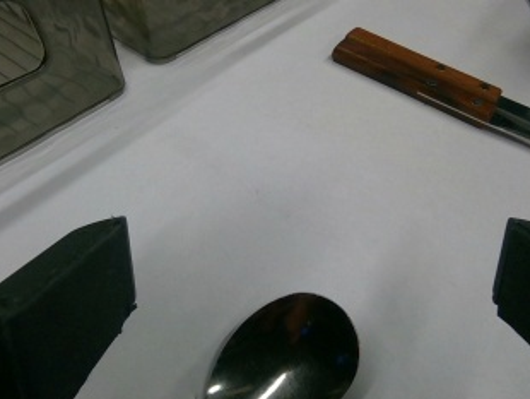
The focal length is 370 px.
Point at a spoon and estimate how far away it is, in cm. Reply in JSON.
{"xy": [282, 355], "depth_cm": 11.4}
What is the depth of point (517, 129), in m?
0.198
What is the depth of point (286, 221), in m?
0.159
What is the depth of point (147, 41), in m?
0.207
